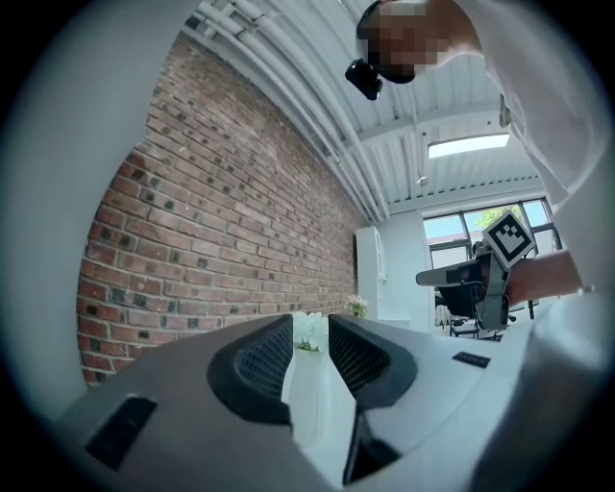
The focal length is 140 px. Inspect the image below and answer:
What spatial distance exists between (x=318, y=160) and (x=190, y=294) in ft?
5.21

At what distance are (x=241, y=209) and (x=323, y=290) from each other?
0.88m

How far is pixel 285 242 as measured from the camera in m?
0.90

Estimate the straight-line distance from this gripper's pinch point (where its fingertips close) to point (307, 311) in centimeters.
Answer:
96.3

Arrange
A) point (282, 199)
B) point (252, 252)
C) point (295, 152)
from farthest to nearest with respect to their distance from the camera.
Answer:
point (295, 152) → point (282, 199) → point (252, 252)

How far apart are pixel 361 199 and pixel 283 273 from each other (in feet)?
6.40

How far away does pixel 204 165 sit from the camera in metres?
0.52

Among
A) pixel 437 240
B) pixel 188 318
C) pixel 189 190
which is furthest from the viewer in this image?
pixel 437 240

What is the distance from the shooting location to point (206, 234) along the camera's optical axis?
1.696 feet

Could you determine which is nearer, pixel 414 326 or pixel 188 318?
pixel 188 318

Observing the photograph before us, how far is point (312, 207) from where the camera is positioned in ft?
4.00

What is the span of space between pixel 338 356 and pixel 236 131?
102.0 cm

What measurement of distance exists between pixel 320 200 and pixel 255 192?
735 millimetres

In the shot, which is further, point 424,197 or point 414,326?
point 424,197

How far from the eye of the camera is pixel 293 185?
1031 millimetres

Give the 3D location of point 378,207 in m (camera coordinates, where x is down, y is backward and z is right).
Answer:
(-0.698, -2.578, 1.331)

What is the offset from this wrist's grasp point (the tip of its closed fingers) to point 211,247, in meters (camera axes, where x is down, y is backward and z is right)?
(-0.037, -0.421, -0.403)

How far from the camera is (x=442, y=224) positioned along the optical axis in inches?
94.20

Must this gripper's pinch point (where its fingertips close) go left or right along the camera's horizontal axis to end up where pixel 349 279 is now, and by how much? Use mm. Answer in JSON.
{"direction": "right", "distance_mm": 479}

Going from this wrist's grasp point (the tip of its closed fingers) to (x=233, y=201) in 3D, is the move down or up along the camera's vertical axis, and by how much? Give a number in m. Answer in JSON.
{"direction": "up", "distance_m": 0.255}

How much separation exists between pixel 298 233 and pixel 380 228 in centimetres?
248.7

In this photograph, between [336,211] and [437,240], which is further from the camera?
[437,240]

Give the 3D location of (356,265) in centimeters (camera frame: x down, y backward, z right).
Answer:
(31.3, -197.6, 68.4)

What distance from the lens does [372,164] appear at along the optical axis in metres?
1.98

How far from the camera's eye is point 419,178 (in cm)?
167.8

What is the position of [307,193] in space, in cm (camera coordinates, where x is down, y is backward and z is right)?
(-41.6, -116.9, -1.2)

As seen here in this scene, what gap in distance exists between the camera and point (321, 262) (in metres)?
1.21
